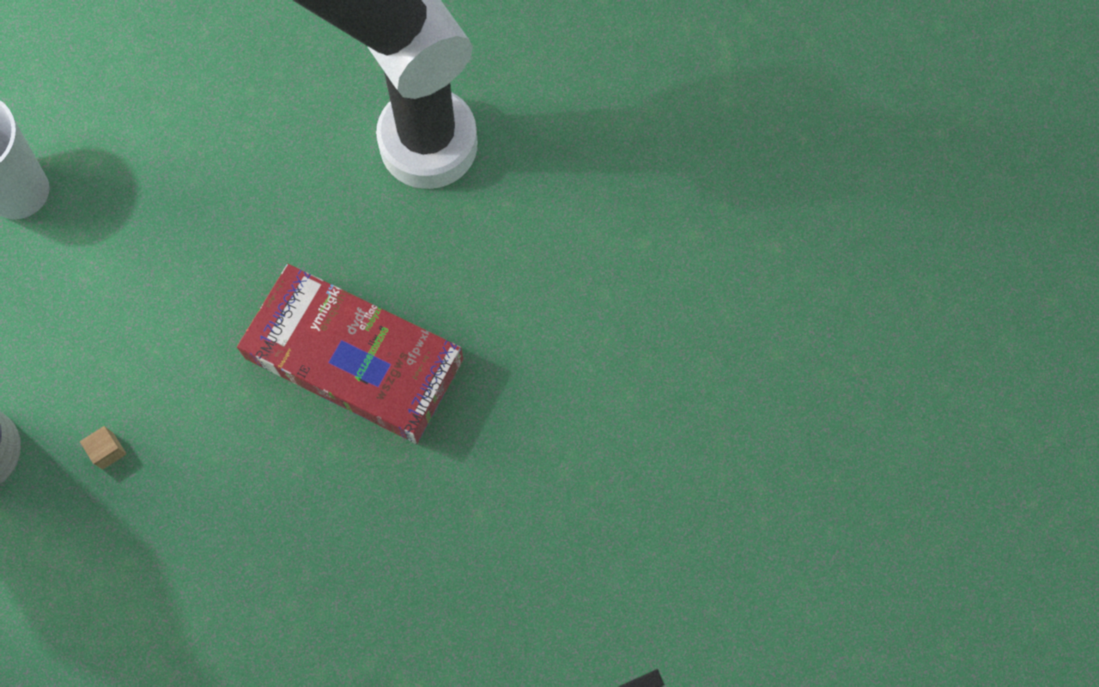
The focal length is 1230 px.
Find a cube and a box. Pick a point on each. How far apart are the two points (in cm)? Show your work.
Cube: at (103, 447), depth ≈ 102.1 cm
Box: at (351, 353), depth ≈ 103.7 cm
Difference in the image plane ≈ 21.8 cm
Depth difference = 103.7 − 102.1 = 1.6 cm
Total distance = √(difference in the image plane² + depth difference²) = √(21.8² + 1.6²) = 21.9 cm
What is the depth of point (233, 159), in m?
1.130
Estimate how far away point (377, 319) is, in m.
1.047
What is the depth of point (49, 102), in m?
1.145
